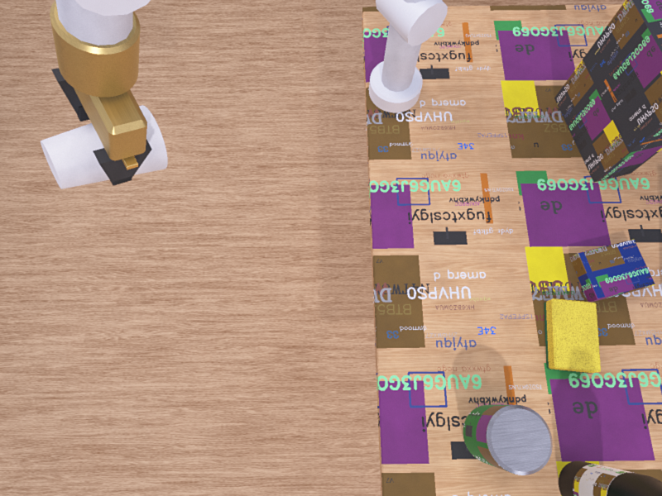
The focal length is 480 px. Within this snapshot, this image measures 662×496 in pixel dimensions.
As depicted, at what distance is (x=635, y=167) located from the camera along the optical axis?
73.8cm

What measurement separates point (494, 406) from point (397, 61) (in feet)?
1.613

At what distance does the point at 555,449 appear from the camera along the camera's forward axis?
63.7cm

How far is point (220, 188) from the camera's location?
150.7 centimetres

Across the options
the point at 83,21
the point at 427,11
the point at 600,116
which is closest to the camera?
the point at 83,21

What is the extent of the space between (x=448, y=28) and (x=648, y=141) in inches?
15.23

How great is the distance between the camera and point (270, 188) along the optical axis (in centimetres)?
150.7

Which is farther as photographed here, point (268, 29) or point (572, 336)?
point (268, 29)

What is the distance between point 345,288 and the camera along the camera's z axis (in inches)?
55.39

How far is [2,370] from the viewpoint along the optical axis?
1333 mm

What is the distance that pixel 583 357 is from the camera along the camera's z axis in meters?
0.647

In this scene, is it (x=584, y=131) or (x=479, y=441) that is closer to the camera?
(x=479, y=441)

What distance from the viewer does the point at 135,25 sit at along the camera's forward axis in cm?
36.6

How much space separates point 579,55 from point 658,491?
0.686 metres

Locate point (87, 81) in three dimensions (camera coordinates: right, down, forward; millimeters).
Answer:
(-190, -130, 375)

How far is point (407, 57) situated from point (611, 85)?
0.286m

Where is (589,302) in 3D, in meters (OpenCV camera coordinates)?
(0.361, 0.076, 0.672)
